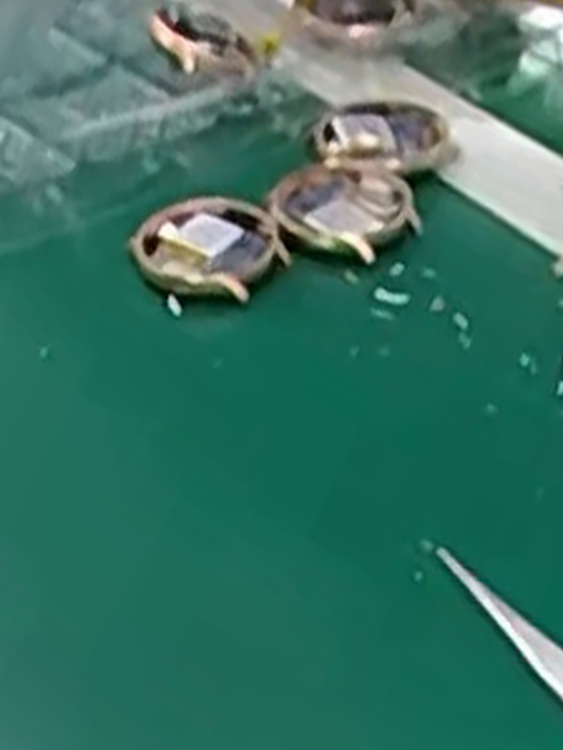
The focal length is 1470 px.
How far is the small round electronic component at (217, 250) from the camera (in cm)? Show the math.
Endpoints: (128, 242), (288, 255)
True size ≈ 5.2 cm
Apparent size = √((288 - 128)² + (255 - 242)²) = 161 px
Distance = focal length · true size / apparent size = 1470 · 5.2 / 161 = 47.5 cm
